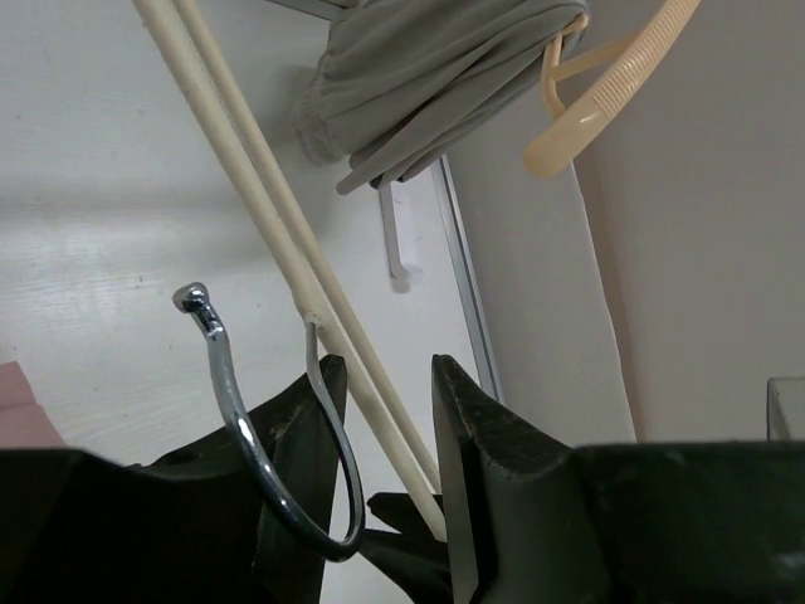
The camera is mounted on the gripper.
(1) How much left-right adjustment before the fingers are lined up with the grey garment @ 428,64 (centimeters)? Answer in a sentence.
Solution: I'd say 2.2 centimetres right.
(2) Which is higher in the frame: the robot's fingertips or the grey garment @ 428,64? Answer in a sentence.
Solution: The grey garment @ 428,64 is higher in the frame.
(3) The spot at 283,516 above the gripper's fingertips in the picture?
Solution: No.
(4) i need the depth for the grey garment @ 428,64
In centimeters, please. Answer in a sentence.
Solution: Its depth is about 33.0 centimetres.
